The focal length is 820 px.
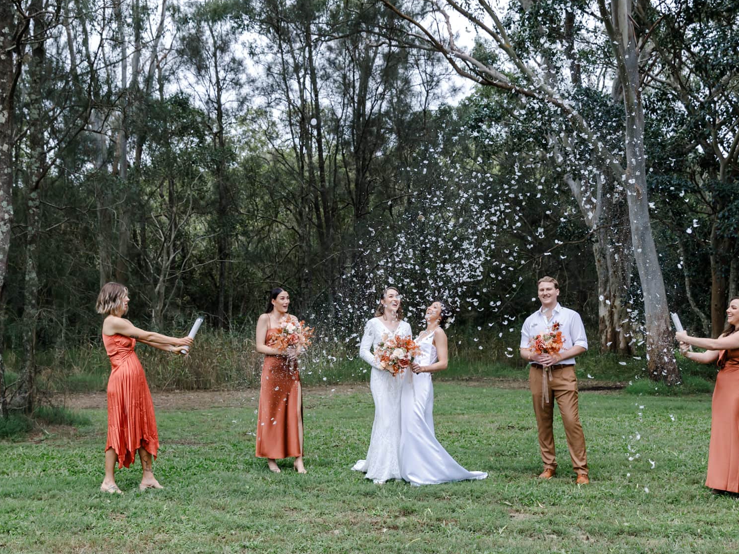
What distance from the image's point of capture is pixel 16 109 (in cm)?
1749

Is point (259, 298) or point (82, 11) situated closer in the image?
point (82, 11)

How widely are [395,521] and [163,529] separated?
1.68 metres

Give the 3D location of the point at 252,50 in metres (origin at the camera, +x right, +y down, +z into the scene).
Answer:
(-3.66, -7.08, 25.75)

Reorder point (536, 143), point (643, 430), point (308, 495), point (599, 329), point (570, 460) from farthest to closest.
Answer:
1. point (599, 329)
2. point (536, 143)
3. point (643, 430)
4. point (570, 460)
5. point (308, 495)

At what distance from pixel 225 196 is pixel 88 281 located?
5558mm

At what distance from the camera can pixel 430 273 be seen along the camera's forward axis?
820 inches

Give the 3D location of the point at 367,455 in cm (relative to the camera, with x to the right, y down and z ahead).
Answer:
(-2, 191, 876)

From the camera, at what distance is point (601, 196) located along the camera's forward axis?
1895 cm

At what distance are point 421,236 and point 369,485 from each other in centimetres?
1443

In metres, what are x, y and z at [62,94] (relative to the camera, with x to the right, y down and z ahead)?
(-5.72, -3.41, 15.59)

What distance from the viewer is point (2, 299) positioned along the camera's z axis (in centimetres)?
1053

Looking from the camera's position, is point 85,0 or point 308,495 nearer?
point 308,495

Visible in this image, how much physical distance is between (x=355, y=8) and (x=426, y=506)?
2063cm

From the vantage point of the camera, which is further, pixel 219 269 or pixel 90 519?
pixel 219 269

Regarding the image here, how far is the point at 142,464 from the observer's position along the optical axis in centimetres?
754

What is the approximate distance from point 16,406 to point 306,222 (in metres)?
15.6

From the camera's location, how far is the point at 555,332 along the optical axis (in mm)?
7459

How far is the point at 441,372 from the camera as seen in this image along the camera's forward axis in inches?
788

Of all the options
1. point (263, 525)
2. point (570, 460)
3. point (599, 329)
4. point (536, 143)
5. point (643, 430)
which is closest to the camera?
point (263, 525)

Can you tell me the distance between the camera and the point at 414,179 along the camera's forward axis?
79.9 ft

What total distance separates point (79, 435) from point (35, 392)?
1.15m

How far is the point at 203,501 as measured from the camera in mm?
6803
